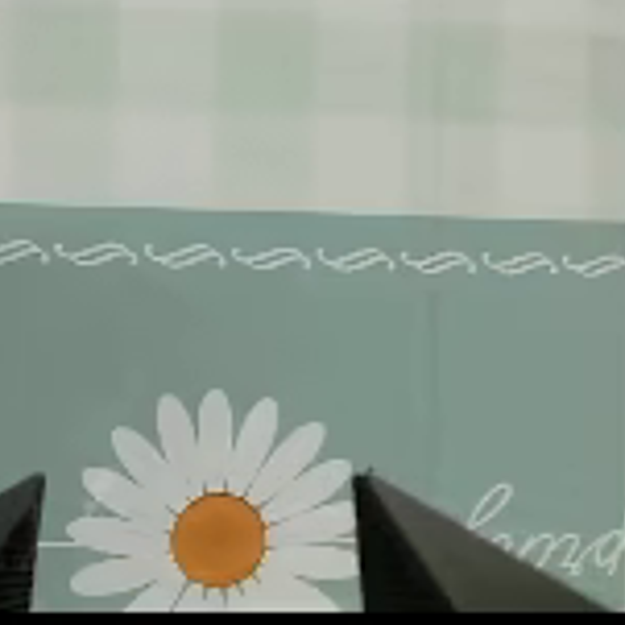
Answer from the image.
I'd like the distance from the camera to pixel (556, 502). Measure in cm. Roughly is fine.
around 42 centimetres
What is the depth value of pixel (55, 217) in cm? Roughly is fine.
around 37 centimetres
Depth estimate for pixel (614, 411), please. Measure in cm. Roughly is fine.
around 43 centimetres
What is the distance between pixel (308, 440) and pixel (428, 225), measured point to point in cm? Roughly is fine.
around 10 centimetres
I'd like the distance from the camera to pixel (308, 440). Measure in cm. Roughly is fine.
around 39 centimetres
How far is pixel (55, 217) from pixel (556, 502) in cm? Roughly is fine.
around 24 centimetres
